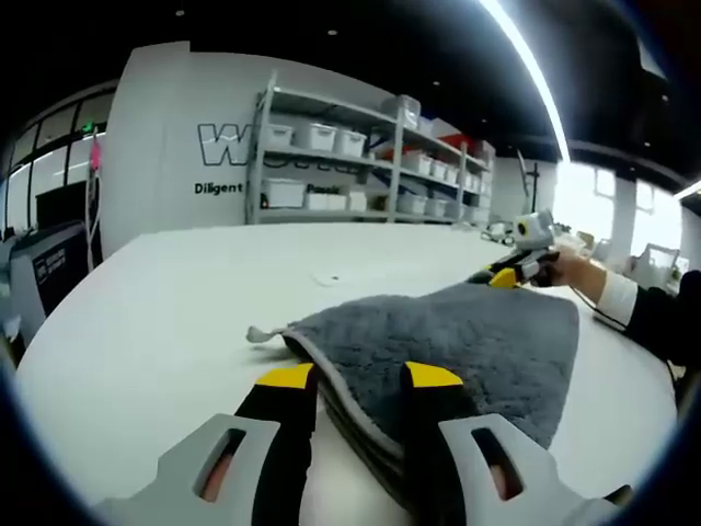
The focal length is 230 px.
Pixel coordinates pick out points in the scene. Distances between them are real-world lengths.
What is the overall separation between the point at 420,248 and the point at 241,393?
23.81 inches

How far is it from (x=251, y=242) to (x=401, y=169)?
240.0 centimetres

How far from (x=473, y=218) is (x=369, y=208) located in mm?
2463

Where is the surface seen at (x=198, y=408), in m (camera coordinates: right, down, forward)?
(-0.106, 0.098, 0.108)

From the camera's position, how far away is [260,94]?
195.4 cm

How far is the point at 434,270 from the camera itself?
1.490 feet

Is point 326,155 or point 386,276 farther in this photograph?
point 326,155

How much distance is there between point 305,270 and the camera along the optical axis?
39.0cm

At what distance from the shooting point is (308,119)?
7.599 ft

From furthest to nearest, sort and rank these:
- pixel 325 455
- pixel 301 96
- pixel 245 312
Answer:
1. pixel 301 96
2. pixel 245 312
3. pixel 325 455

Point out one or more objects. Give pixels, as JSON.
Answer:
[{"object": "white desk", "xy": [142, 318]}, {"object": "grey towel", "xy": [460, 351]}]

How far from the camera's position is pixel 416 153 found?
2766 mm

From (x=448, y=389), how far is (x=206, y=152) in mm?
2637

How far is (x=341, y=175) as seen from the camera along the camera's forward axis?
2.82 m

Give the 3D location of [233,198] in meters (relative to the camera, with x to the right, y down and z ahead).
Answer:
(-1.298, -0.686, 2.197)

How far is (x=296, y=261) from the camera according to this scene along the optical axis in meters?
0.43

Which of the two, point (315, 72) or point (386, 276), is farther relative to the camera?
point (315, 72)

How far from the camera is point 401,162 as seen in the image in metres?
2.93
